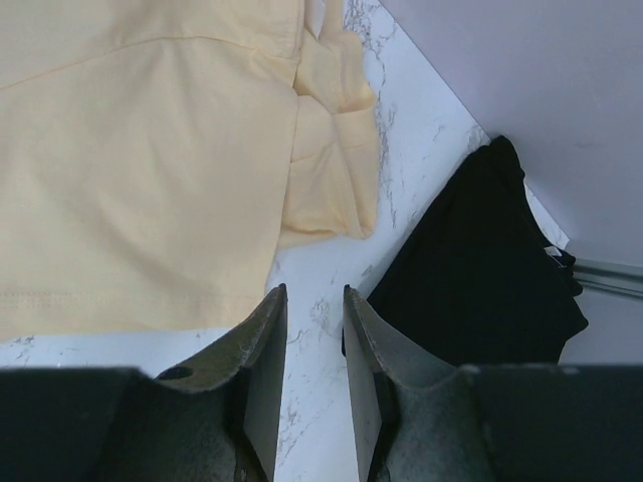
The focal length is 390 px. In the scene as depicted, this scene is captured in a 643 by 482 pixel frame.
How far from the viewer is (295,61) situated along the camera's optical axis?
0.279 m

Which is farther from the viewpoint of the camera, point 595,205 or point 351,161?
point 595,205

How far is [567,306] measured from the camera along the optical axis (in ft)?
1.347

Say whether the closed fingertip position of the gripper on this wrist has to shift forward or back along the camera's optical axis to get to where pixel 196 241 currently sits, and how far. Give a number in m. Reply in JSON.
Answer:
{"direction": "forward", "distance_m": 0.114}

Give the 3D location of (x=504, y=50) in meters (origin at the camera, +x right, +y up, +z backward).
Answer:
(0.134, 0.138, -0.281)

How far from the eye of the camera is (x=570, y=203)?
39.6 cm

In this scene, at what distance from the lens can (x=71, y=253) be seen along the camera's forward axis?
22.9 cm

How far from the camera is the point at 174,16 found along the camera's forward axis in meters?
0.239

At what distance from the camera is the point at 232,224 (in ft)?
0.895

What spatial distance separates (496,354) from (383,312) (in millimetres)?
145

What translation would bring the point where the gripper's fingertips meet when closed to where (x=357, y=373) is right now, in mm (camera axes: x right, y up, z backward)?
(11, -11, 55)

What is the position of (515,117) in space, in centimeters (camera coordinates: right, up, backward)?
(16.8, 10.6, -33.4)

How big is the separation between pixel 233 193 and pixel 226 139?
0.120ft

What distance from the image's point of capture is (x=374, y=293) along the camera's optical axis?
324 mm

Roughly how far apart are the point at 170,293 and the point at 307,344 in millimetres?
115

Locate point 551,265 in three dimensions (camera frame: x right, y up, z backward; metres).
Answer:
(0.233, -0.024, -0.393)

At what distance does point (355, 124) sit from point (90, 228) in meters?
0.199

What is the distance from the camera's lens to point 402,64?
322 millimetres

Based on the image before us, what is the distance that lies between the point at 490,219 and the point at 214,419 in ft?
1.140

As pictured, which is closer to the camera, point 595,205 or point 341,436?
point 341,436

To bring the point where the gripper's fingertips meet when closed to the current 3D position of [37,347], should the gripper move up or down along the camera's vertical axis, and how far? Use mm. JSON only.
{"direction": "down", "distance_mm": 42}

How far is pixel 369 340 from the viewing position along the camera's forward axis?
92mm

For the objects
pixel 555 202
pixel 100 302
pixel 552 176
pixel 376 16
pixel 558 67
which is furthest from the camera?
pixel 555 202

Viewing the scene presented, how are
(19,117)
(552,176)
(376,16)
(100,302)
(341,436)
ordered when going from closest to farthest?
(19,117), (100,302), (376,16), (341,436), (552,176)

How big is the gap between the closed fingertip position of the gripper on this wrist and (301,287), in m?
0.156

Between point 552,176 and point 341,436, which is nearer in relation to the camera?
point 341,436

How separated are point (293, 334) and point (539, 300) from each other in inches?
10.07
